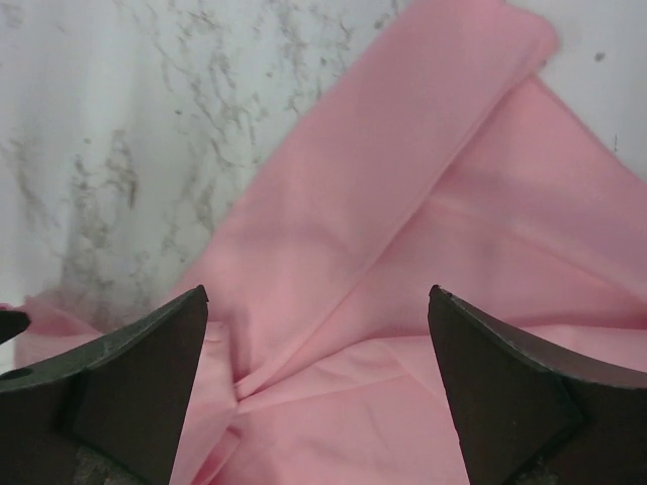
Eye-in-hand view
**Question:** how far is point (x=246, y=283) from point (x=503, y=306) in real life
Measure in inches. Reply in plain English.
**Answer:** The Euclidean distance from point (x=503, y=306) to point (x=246, y=283) measures 6.1 in.

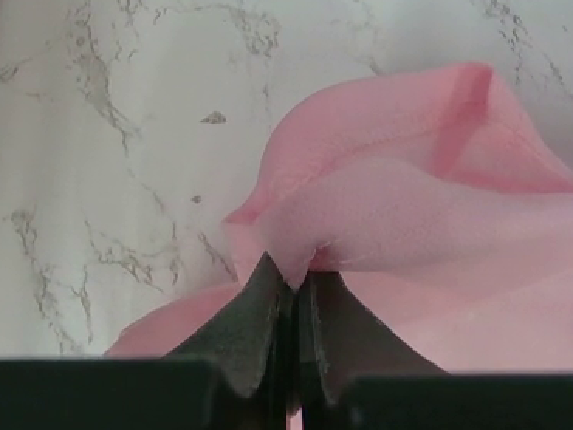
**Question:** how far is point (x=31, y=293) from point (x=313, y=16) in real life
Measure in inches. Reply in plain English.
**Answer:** The Euclidean distance from point (x=313, y=16) to point (x=31, y=293) measures 7.6 in.

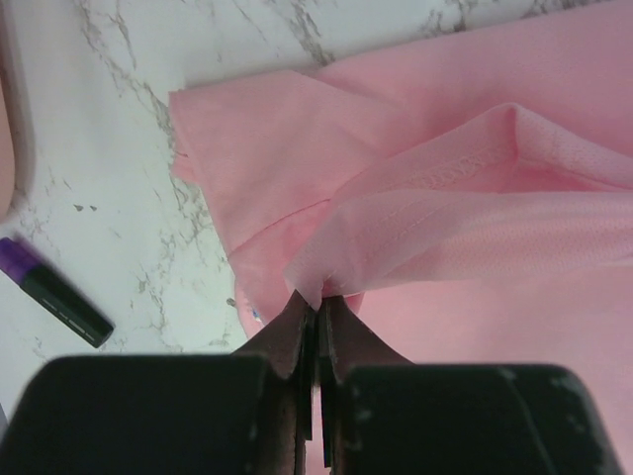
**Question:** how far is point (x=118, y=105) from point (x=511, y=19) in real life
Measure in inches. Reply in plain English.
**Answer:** The Euclidean distance from point (x=511, y=19) to point (x=118, y=105) measures 8.0 in.

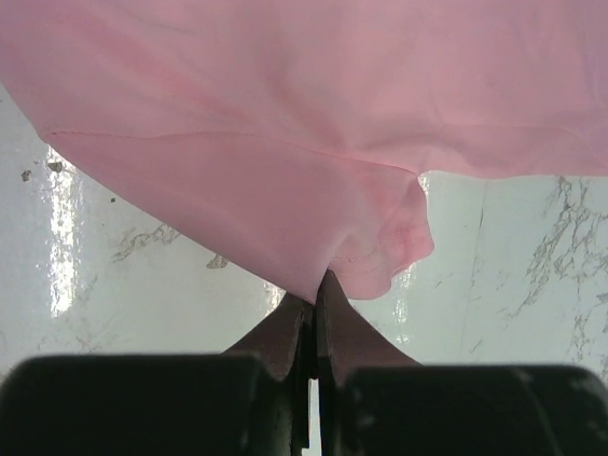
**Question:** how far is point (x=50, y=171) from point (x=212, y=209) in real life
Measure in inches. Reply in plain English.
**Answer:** The Euclidean distance from point (x=212, y=209) to point (x=50, y=171) measures 2.9 in.

